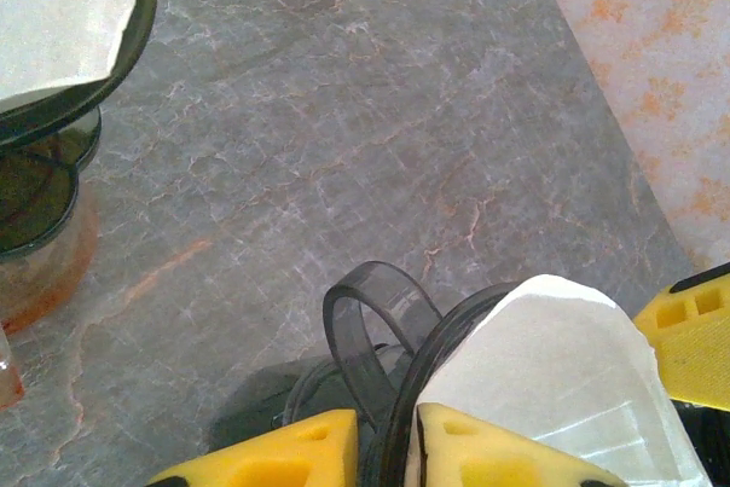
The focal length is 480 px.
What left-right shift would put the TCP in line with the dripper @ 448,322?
The arm's lateral step to align the jaws with the dripper @ 448,322 is 1.5 centimeters to the right.
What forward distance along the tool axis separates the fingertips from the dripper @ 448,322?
Along the gripper's pointing direction, the dripper @ 448,322 lies ahead of the fingertips by 2.4 centimeters.
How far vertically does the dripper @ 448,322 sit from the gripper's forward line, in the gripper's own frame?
In the end effector's frame, the dripper @ 448,322's up/down displacement from the approach line is 1.0 centimeters up.
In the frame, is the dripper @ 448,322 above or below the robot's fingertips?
The dripper @ 448,322 appears above the robot's fingertips in the frame.
